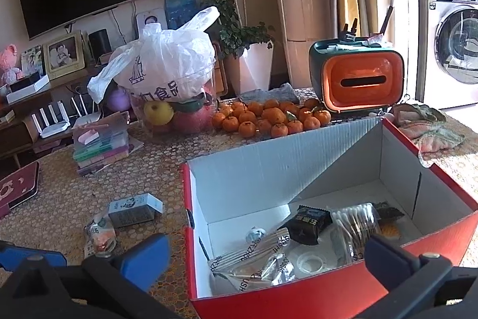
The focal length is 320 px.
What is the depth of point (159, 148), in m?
0.66
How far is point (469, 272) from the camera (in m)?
0.08
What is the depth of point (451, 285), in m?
0.07
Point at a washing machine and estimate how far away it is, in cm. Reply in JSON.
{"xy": [461, 26], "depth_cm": 145.0}
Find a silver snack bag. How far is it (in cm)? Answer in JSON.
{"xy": [259, 266], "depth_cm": 30.5}
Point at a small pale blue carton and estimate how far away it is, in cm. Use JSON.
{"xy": [143, 207], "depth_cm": 44.7}
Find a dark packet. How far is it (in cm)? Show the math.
Position in the image: (309, 221)
Edge pixels: (295, 215), (321, 232)
Apparent size = √((321 − 295)² + (232 − 215)²) = 31 px
Physical size ≈ 3.8 cm
Distance = focal length × physical size / apparent size = 320 × 3.8 / 31 = 39.2 cm
